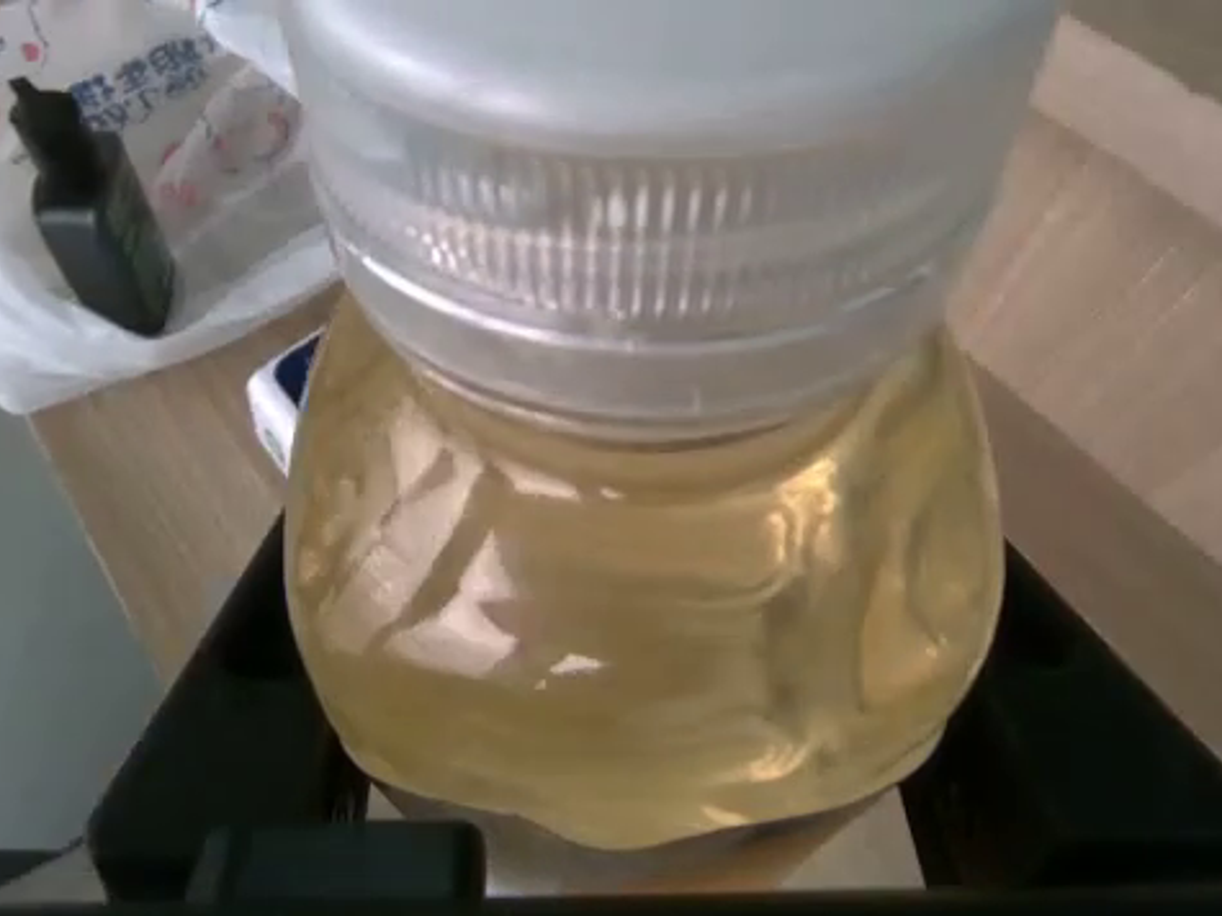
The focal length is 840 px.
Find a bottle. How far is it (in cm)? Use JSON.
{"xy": [91, 209], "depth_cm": 41.2}
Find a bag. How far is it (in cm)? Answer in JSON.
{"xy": [201, 114], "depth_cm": 57.6}
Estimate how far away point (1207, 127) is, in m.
0.226
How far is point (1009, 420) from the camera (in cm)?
49.5
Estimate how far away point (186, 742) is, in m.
0.072
